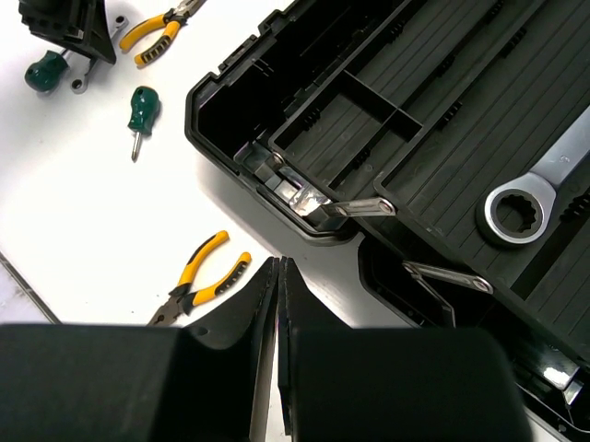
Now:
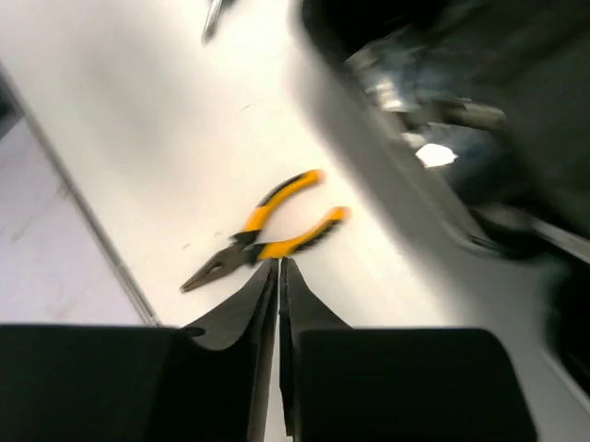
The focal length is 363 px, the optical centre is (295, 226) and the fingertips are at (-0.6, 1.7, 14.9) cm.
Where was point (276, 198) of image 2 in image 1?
[199, 255]
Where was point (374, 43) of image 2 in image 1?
[248, 143]
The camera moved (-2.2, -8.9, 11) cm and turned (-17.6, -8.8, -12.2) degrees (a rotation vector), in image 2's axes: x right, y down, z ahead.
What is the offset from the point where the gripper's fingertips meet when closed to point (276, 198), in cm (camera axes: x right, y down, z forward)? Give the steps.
Match in image 1: (199, 255)
Lens distortion: small
Without the rotation = (199, 255) rotated by (17.6, 8.8, 12.2) degrees = (263, 128)
Disparity in y = 128 − 198 = -70 px
Pixels from centre = 128 − 226 = -98 px
Depth = (focal length × move down − pixels from centre × move ahead) / disparity = (363 × (-8.9) − (-98) × 11) / (-70) = (-3230.7 − (-1078)) / (-70) = -2152.7 / (-70) = 30.8 cm
Right of the camera = (x − centre x) × depth / focal length = (276 − 295) × 30.8 / 363 = -1.6 cm
Down from the camera = (y − centre y) × depth / focal length = (198 − 226) × 30.8 / 363 = -2.4 cm
From the fingertips = (right, down, depth) − fingertips = (-1.6, -2.4, 30.8) − (-0.6, 1.7, 14.9) = (-1.0, -4.1, 15.9) cm
Between the fingers? no
